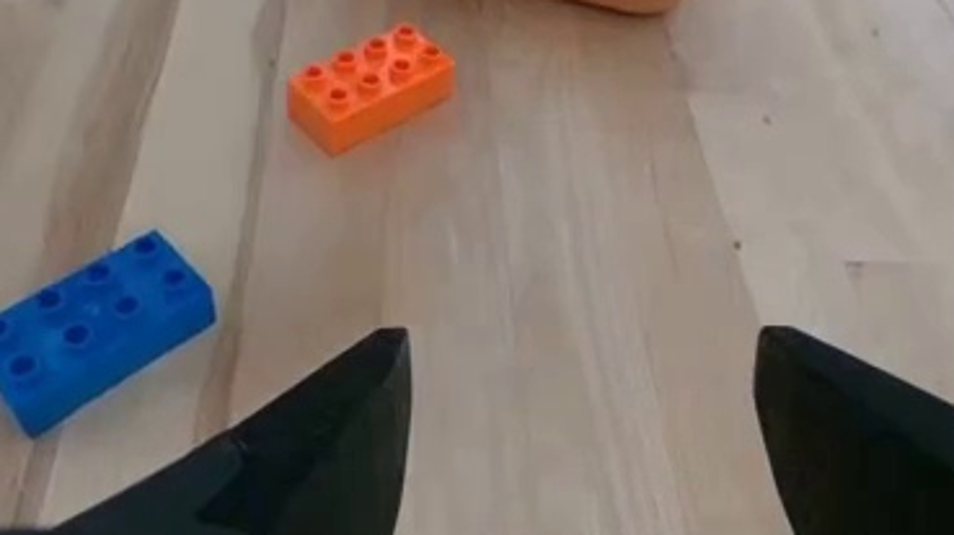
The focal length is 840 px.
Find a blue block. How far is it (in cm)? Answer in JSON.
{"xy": [68, 342], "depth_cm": 24.2}
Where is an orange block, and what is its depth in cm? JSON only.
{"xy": [378, 83], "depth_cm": 33.1}
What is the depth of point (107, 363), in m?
0.25
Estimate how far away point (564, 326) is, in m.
0.30
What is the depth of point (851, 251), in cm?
34.5
